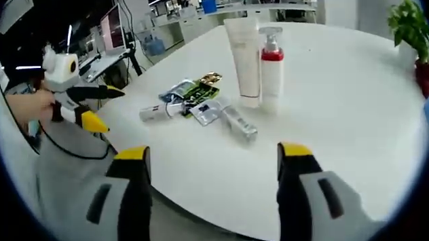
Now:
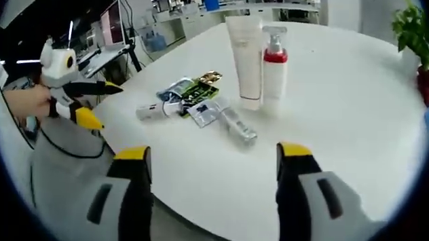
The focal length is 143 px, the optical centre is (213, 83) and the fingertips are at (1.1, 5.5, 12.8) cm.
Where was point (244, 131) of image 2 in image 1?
[245, 127]
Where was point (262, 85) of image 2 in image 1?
[260, 84]
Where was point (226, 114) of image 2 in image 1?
[227, 112]
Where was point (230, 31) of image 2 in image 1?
[229, 34]
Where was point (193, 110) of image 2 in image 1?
[195, 110]
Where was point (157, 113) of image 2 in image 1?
[160, 114]
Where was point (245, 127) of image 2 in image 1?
[246, 123]
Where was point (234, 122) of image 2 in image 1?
[235, 119]
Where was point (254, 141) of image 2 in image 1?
[255, 137]
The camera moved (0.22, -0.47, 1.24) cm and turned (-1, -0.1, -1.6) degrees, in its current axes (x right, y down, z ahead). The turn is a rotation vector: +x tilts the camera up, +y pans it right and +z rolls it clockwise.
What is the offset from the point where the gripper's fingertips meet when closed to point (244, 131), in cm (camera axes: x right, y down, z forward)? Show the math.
Same point in image 1: (245, 127)
Lens distortion: small
Without the rotation = (245, 127) rotated by (1, 0.1, 1.6) degrees = (244, 125)
Parallax in y = 125 − 131 = -6 px, too small to triangulate
Estimated depth ≈ 21.2 cm
Right of the camera ≈ 5.0 cm
Down from the camera ≈ 7.6 cm
Offset = (right, down, depth) − fingertips = (5.0, 7.6, 21.2) − (1.1, 5.5, 12.8) = (3.9, 2.1, 8.4) cm
If I closed now, would that point be between the fingertips? no
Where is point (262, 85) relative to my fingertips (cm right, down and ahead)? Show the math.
Same point in image 1: (260, 84)
Lens distortion: small
Without the rotation = (260, 84) rotated by (1, 0.1, 1.6) degrees = (260, 83)
Parallax in x = 260 − 262 = -2 px, too small to triangulate
Estimated depth ≈ 24.5 cm
Right of the camera ≈ 8.8 cm
Down from the camera ≈ 0.5 cm
Offset = (right, down, depth) − fingertips = (8.8, 0.5, 24.5) − (1.1, 5.5, 12.8) = (7.7, -5.0, 11.7) cm
If I closed now, would that point be between the fingertips? no
